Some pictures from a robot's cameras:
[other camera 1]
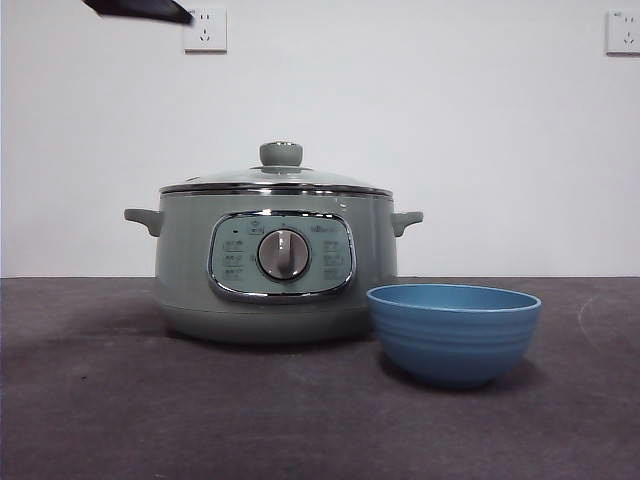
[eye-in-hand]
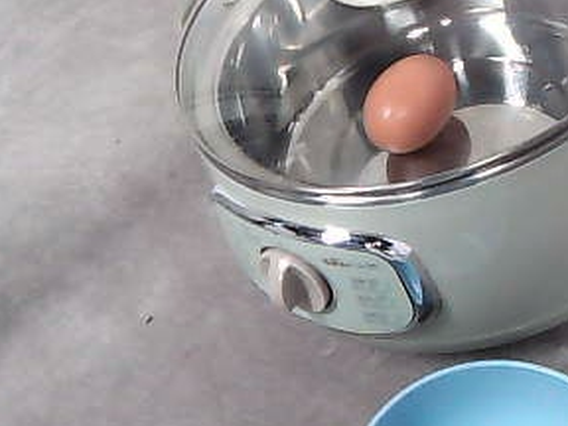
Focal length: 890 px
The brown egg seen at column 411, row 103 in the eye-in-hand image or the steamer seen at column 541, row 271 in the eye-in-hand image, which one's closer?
The steamer is nearer.
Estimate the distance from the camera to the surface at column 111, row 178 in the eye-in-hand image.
Somewhere near 64.7 centimeters.
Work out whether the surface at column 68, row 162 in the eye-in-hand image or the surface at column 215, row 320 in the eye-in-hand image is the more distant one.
The surface at column 68, row 162 in the eye-in-hand image is further.
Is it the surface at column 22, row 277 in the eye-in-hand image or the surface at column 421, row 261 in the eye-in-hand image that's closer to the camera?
The surface at column 421, row 261 in the eye-in-hand image is in front.
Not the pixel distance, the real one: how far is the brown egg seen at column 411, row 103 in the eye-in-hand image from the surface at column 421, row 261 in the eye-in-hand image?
approx 11.7 centimeters
